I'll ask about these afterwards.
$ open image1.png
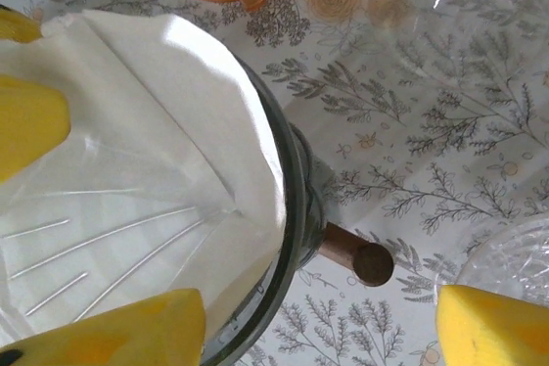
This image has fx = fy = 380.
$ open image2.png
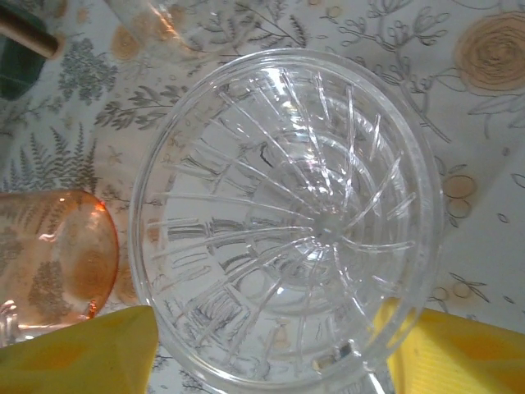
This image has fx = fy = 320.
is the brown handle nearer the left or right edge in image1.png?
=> right
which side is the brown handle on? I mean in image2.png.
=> left
